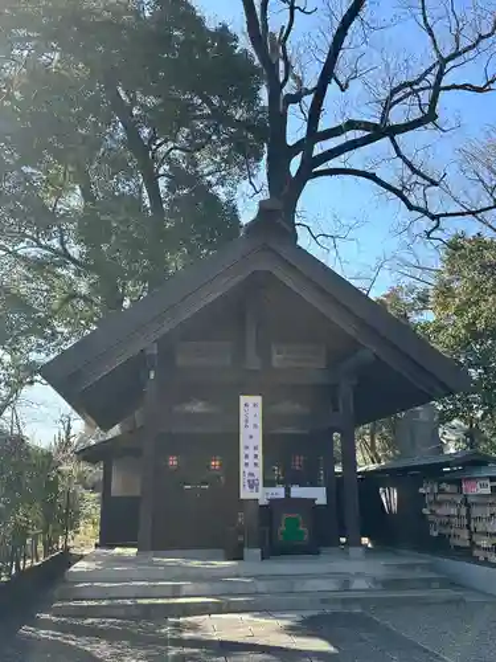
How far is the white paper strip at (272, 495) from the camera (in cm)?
912.5
